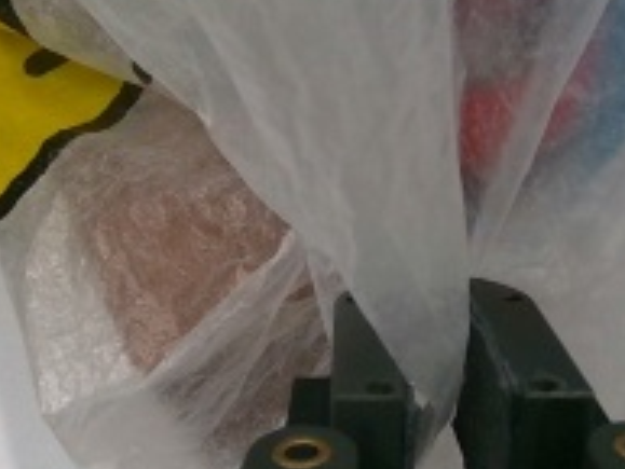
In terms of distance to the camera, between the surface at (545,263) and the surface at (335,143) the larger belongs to the surface at (545,263).
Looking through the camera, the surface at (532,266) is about 0.136 m away.
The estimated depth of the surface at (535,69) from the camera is 0.095 m.
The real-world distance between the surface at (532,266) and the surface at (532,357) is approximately 0.058 m.
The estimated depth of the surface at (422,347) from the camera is 0.092 m.
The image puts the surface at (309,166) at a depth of 0.086 m.
